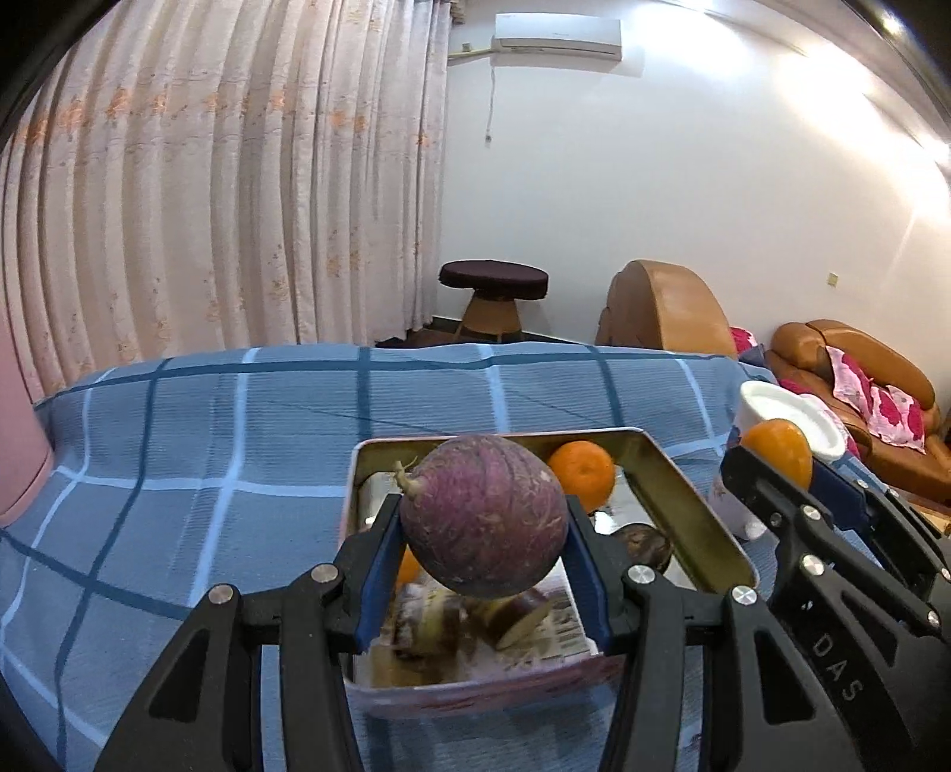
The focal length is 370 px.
To get to the purple round fruit at [483, 513], must the tin tray at [708, 553] move right or left in the picture? left
Pretend the robot grabs the blue checked cloth at [202, 470] and brings it to the orange at [582, 465]. Does the gripper carry it left or right in the frame? right
Seen from the camera, does the purple round fruit at [483, 513] appear closer or farther than the orange at [582, 465]? closer
Is the purple round fruit at [483, 513] narrower than 9 centimeters or not? yes
Against the purple round fruit at [483, 513], is the blue checked cloth at [202, 470] farther from or nearer to the camera? Reply farther or closer. farther
To reach where the purple round fruit at [483, 513] sits, must the tin tray at [708, 553] move closer to the camera or farther from the camera? closer
